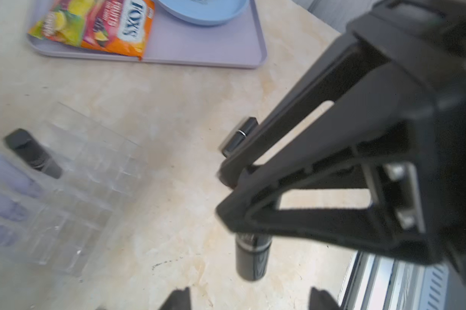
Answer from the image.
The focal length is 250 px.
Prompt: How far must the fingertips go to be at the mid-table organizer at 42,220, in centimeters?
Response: 29 centimeters

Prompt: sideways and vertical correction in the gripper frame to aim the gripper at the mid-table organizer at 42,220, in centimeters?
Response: left by 22 centimeters, then down by 10 centimeters

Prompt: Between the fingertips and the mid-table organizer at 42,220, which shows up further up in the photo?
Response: the mid-table organizer at 42,220

